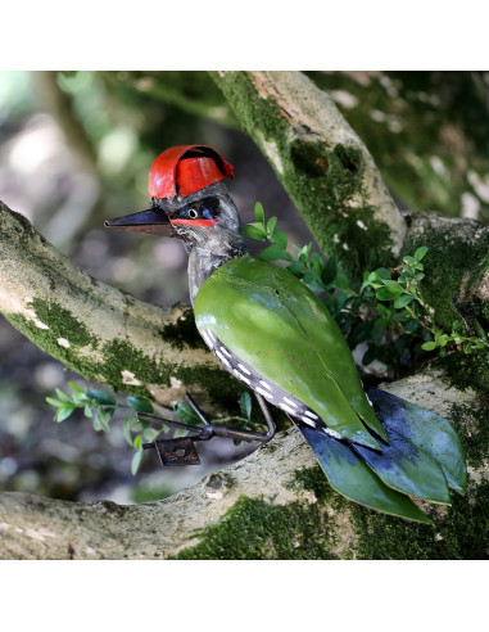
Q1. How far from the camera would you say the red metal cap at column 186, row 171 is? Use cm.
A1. From the lens, the red metal cap at column 186, row 171 is about 71.2cm away.

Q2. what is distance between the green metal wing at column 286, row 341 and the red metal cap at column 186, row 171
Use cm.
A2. The real-world distance between the green metal wing at column 286, row 341 and the red metal cap at column 186, row 171 is approximately 14.6cm.

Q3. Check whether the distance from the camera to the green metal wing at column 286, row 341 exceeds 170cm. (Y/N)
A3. N

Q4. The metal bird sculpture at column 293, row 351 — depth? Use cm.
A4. In this image, the depth of the metal bird sculpture at column 293, row 351 is roughly 66.9cm.

